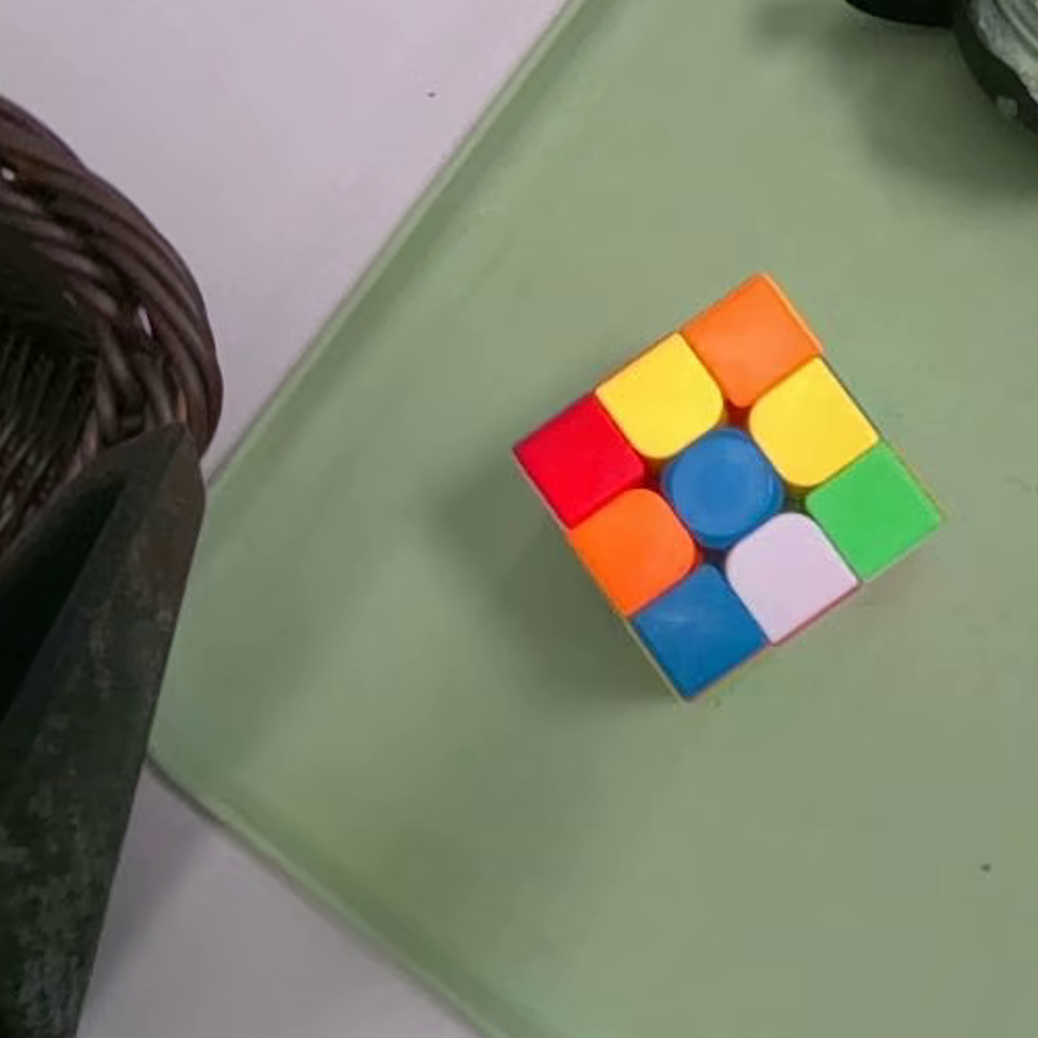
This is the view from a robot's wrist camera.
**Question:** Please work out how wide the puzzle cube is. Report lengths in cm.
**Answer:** 5.5 centimetres

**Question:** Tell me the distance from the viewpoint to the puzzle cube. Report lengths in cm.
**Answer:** 23.3 centimetres

